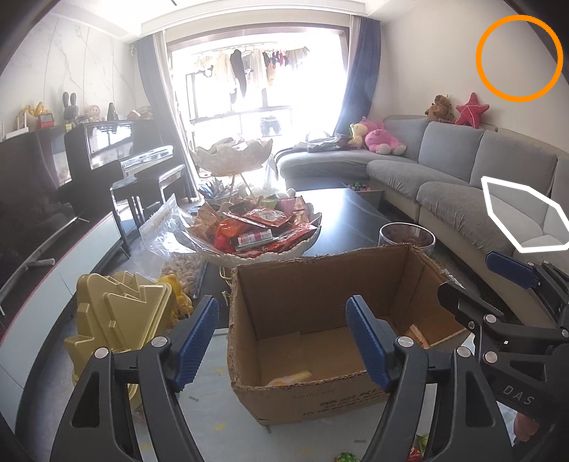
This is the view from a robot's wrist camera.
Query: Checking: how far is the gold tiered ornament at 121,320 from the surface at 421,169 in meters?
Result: ~1.748 metres
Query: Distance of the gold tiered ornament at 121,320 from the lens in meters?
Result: ~0.189 metres
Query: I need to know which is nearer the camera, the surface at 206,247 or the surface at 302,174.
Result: the surface at 206,247
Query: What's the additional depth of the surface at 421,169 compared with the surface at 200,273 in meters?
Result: ~0.818 metres
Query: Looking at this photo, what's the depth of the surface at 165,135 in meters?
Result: ~2.050 metres
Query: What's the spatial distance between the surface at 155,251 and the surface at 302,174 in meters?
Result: ~1.570 metres
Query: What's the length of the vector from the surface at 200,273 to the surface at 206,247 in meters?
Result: ~0.130 metres
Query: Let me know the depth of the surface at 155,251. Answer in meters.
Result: ~0.364 metres
